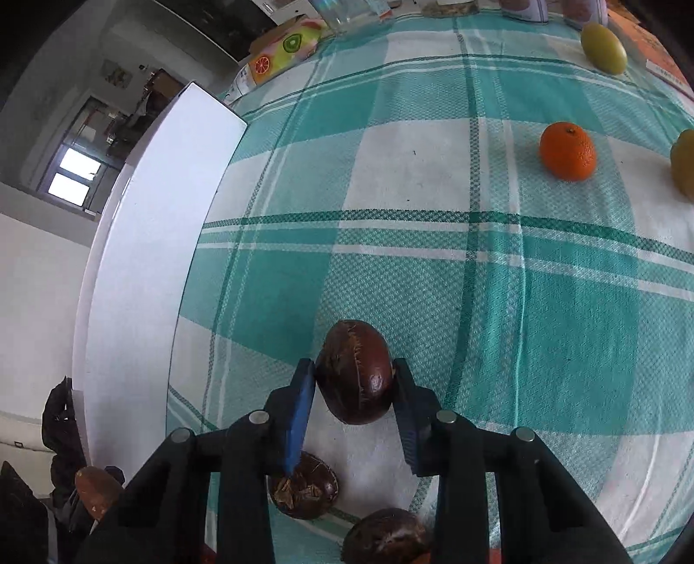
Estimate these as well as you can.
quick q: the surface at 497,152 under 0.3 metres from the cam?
Yes.

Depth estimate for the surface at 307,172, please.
0.189 metres.

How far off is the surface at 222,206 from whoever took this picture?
0.239 metres.

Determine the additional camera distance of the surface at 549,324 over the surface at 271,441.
0.027 metres.

